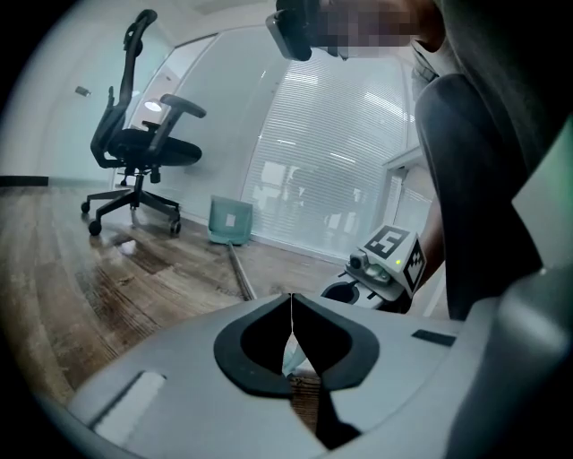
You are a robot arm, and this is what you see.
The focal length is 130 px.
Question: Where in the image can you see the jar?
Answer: Not in this picture.

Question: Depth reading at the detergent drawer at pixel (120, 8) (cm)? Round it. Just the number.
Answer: Can't see any detergent drawer.

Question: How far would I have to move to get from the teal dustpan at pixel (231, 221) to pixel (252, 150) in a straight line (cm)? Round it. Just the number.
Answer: 51

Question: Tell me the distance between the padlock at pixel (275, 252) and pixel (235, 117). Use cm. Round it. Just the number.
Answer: Padlock not found.

